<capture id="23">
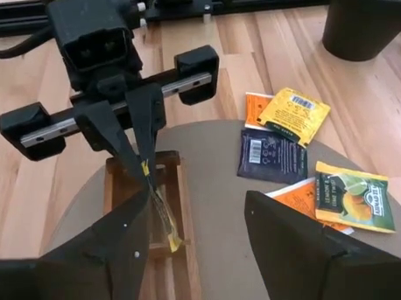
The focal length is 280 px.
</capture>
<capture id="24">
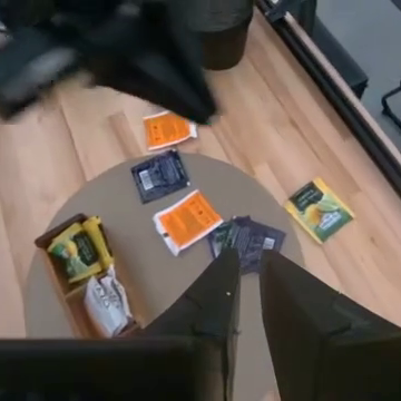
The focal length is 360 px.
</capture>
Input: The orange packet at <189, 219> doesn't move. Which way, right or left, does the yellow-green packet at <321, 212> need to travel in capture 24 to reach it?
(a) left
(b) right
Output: (a)
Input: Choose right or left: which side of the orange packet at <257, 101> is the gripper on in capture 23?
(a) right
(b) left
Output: (b)
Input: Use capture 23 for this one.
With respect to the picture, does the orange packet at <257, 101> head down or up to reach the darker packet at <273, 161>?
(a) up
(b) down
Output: (b)
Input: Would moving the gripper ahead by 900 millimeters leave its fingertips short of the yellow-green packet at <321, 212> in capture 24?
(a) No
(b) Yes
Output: (a)
